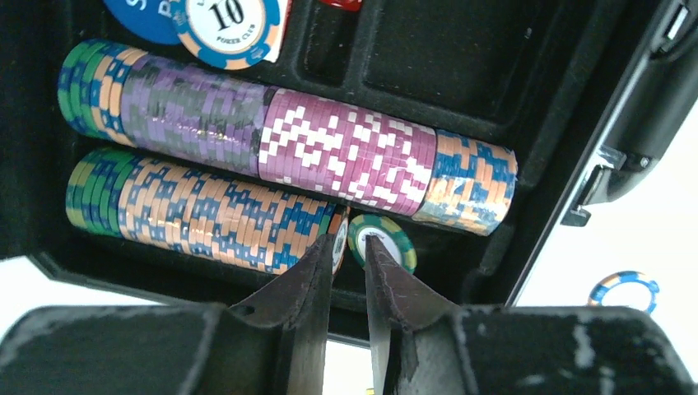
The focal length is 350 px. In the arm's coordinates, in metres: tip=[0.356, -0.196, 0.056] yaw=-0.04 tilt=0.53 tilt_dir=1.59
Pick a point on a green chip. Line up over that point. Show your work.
Green chip: pixel (369, 225)
Spot straight below the gripper: (348, 227)
Error right in the picture ≈ 0.009 m
Error up in the picture ≈ 0.000 m
Picture right, in the arm's axes = (cos(yaw), sin(yaw)) = (cos(-0.04), sin(-0.04)) = (0.999, -0.040)
Picture up, in the arm's axes = (-sin(yaw), cos(yaw)) = (0.040, 0.999)
Move = error right * picture right + error up * picture up = 0.009 * (0.999, -0.040) + 0.000 * (0.040, 0.999) = (0.009, 0.000) m
Target = tip + move = (0.356, -0.196) + (0.009, 0.000) = (0.365, -0.196) m
Length of the move = sqrt(0.009^2 + 0.000^2) = 0.009 m
Already lined up (within 0.02 m)? 0.009 < 0.02, so yes
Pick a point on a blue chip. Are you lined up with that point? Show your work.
Blue chip: pixel (141, 16)
Spot straight below the gripper: (348, 227)
Error right in the picture ≈ -0.079 m
Error up in the picture ≈ 0.089 m
Picture right, in the arm's axes = (cos(yaw), sin(yaw)) = (cos(-0.04), sin(-0.04)) = (0.999, -0.040)
Picture up, in the arm's axes = (-sin(yaw), cos(yaw)) = (0.040, 0.999)
Move = error right * picture right + error up * picture up = -0.079 * (0.999, -0.040) + 0.089 * (0.040, 0.999) = (-0.075, 0.092) m
Target = tip + move = (0.356, -0.196) + (-0.075, 0.092) = (0.281, -0.104) m
Length of the move = sqrt((-0.075)^2 + 0.092^2) = 0.119 m
Lined up (within 0.02 m)? 0.119 >= 0.02, so no
